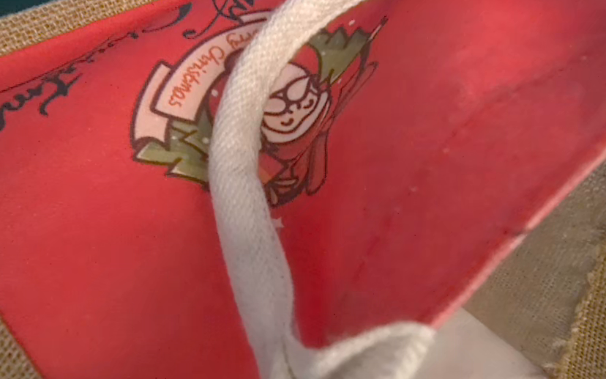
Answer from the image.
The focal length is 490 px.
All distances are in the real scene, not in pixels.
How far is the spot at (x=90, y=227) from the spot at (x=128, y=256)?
1.4 centimetres.

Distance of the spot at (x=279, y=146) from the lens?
13.2 centimetres.

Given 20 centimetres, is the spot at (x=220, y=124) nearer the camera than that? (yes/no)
Yes.

